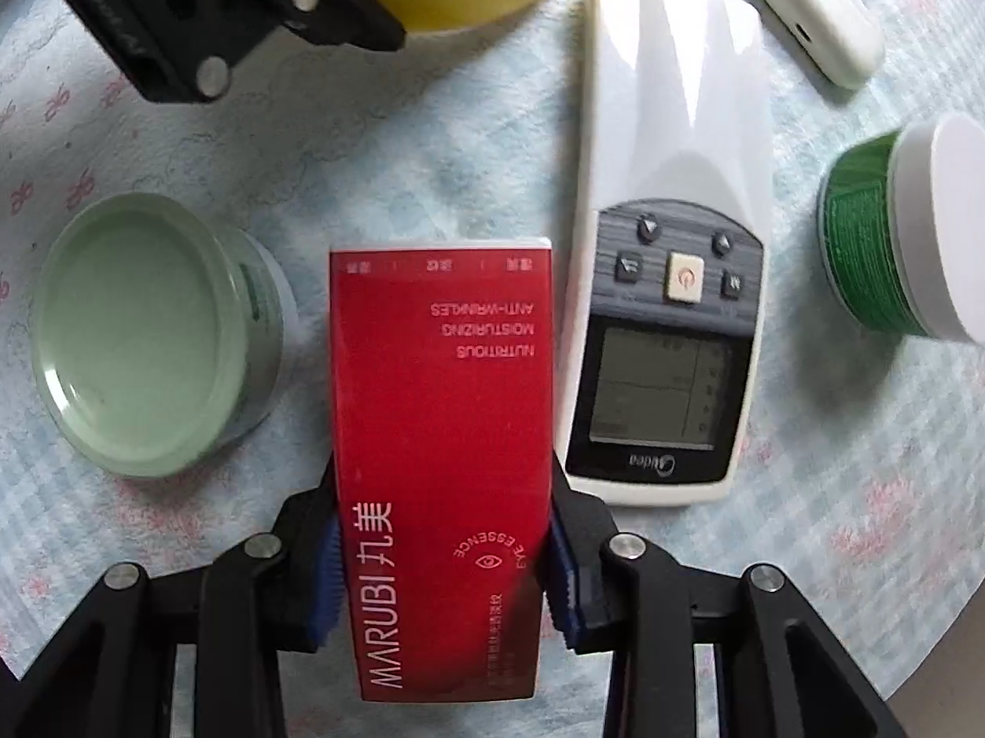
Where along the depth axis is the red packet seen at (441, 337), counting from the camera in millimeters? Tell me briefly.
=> 85 mm.
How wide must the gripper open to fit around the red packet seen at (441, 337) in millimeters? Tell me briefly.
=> 39 mm, roughly.
